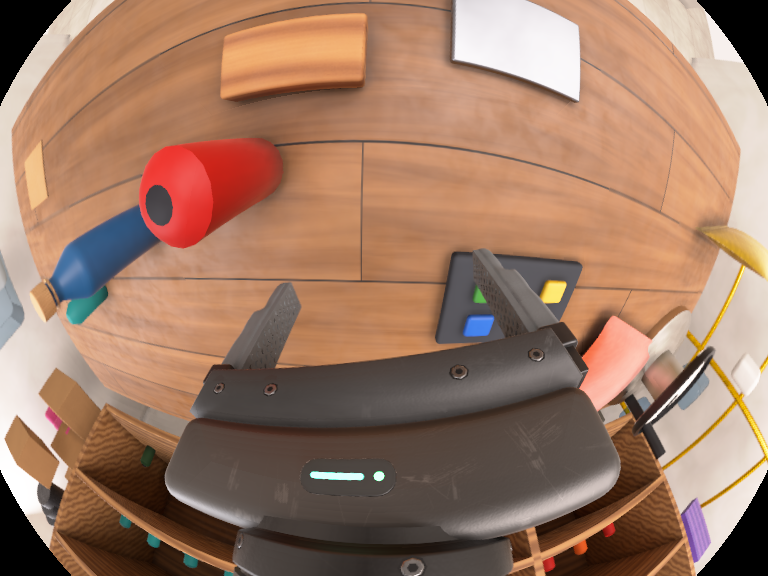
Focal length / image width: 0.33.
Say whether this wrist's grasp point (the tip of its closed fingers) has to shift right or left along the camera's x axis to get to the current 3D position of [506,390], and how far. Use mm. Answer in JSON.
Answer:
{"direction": "right", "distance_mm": 29}

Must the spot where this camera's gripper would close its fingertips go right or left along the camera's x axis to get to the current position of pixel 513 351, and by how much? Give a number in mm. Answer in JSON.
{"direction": "right", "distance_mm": 35}

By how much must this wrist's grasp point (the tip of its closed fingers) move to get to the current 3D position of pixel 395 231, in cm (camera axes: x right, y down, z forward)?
(1.3, -4.9, 8.7)

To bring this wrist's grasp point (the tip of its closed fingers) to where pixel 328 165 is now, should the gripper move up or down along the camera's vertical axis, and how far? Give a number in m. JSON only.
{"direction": "up", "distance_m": 0.103}

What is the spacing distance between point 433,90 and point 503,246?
17.0 cm

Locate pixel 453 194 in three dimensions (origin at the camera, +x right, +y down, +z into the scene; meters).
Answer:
(0.065, -0.087, 0.221)

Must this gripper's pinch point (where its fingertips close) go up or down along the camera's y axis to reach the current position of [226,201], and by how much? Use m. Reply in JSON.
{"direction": "up", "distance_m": 0.043}

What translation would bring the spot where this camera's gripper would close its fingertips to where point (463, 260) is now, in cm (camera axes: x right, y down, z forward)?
(7.9, -2.2, 8.9)

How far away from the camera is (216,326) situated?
29.9 cm

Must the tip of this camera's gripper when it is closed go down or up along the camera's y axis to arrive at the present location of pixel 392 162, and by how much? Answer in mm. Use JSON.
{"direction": "up", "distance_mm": 105}

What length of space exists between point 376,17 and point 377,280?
0.261 meters

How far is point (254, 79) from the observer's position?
0.438 feet

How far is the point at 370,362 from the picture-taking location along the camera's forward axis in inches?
2.60

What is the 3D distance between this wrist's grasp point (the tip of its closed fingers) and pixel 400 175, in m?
0.113

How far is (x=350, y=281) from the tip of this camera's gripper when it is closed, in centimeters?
12.0

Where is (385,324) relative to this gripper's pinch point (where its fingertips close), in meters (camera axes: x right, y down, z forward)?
(0.003, 0.048, 0.148)

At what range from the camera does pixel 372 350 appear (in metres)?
0.324

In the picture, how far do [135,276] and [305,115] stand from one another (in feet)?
1.098

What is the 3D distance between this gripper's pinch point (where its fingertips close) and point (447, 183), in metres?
0.125

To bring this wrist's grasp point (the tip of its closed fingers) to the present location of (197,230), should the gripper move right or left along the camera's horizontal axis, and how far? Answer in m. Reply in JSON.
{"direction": "left", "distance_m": 0.096}
